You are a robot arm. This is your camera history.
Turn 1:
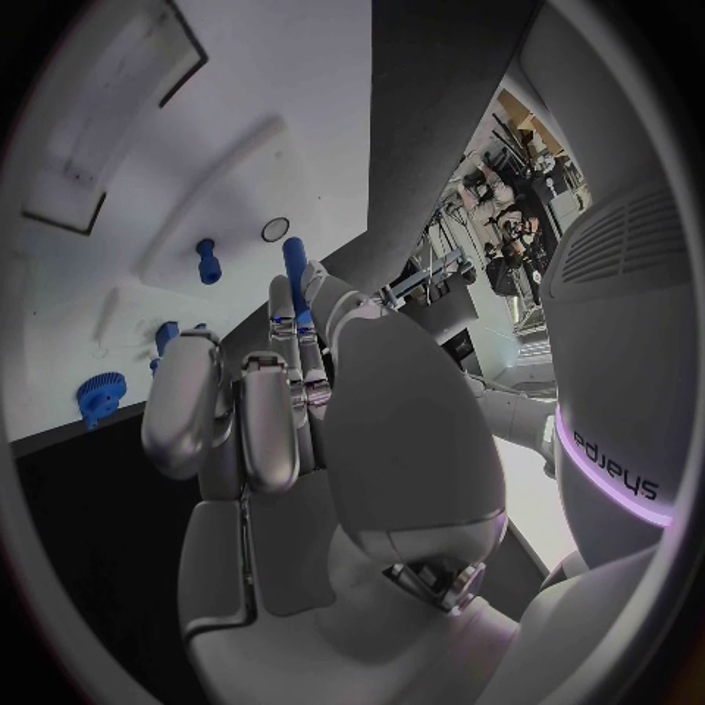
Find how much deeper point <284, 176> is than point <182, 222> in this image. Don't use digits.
Twenty-four millimetres
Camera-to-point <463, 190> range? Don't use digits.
Two thousand one hundred thirty-four millimetres
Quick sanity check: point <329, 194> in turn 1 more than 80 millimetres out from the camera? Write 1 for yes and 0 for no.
1
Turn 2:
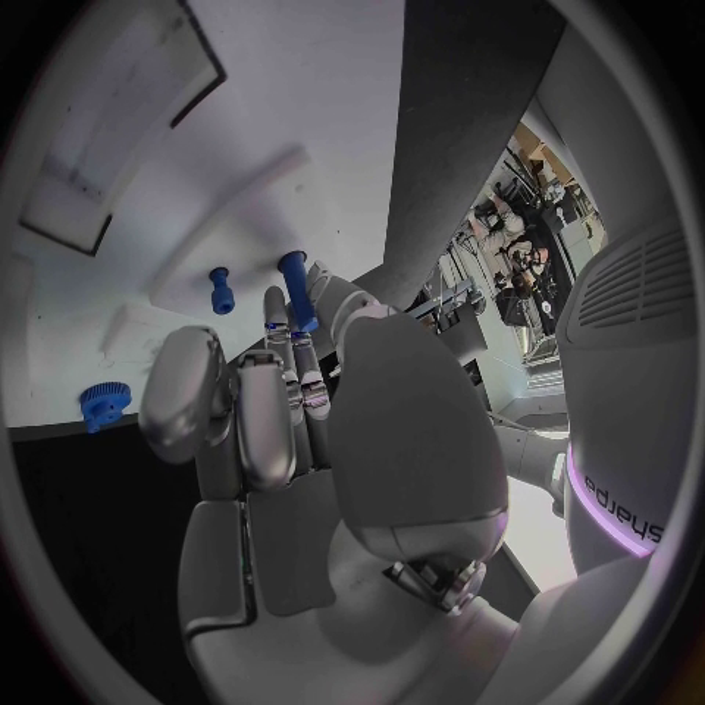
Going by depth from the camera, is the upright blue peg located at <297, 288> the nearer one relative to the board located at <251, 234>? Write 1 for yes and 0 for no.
0
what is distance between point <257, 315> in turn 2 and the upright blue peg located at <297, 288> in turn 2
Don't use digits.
Eighty-one millimetres
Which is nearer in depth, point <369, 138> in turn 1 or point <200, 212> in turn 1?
Point <200, 212> in turn 1
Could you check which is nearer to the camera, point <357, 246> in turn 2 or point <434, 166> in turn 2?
Point <434, 166> in turn 2
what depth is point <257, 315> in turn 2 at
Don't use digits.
One hundred eighty-one millimetres
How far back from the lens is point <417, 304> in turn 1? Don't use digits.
One thousand four hundred forty-one millimetres
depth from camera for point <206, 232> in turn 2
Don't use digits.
Seventy-seven millimetres
